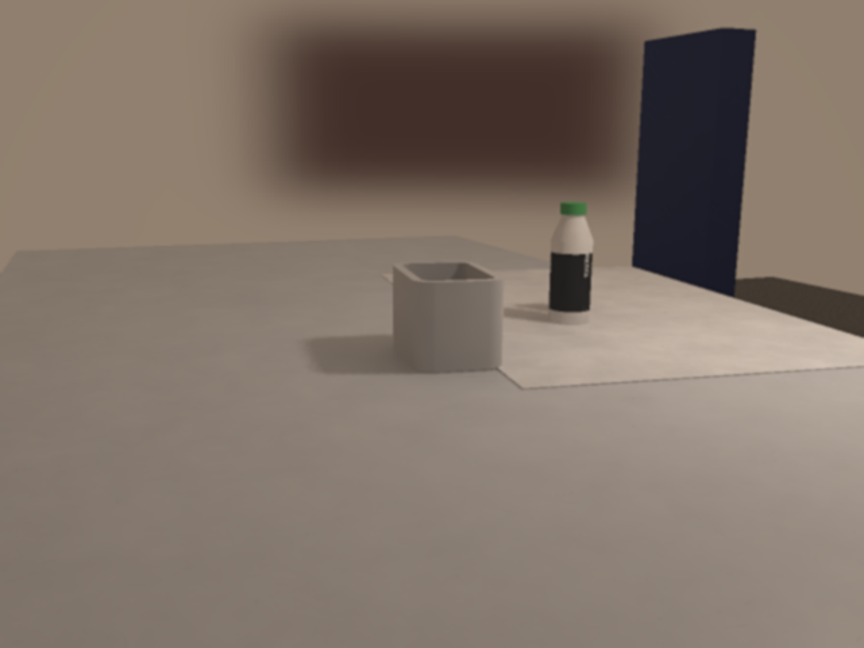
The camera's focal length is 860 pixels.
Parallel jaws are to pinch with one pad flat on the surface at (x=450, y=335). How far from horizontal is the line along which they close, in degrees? 0
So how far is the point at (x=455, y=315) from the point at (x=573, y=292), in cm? 24.8
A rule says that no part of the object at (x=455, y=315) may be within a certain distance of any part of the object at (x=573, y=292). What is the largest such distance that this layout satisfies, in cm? 13.4
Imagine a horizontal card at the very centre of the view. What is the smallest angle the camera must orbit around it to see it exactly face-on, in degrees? 78
